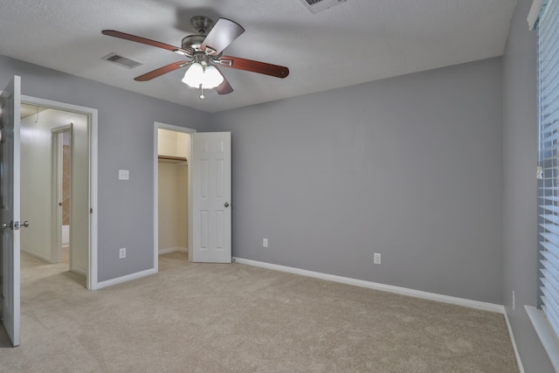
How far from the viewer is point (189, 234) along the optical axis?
185 inches

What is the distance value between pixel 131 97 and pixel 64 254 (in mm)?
3265

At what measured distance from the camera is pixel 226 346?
2.20 metres

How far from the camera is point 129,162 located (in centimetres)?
377

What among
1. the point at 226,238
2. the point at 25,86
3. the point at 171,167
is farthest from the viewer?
the point at 171,167

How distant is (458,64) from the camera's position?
9.66ft

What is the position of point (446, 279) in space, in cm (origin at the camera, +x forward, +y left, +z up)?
(301, -166, -92)

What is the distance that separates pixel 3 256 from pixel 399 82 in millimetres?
3989

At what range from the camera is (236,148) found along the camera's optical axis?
4.61 m

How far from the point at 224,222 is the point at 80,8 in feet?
10.1

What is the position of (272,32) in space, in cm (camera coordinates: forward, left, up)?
(238, 5, 121)

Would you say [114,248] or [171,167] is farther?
[171,167]

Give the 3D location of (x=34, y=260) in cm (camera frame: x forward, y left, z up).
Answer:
(475, 385, -117)

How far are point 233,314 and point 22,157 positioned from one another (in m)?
5.24

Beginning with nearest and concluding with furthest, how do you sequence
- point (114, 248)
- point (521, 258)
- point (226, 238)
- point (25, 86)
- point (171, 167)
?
point (521, 258) → point (25, 86) → point (114, 248) → point (226, 238) → point (171, 167)

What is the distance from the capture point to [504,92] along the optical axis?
265 centimetres

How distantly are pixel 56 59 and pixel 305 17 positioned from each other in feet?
7.89

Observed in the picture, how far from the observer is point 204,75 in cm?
228

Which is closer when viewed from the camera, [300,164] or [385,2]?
[385,2]

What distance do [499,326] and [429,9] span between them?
2.53m

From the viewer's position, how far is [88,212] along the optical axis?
344 centimetres

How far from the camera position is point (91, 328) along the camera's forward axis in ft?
8.06

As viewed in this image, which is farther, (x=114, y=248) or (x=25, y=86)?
(x=114, y=248)
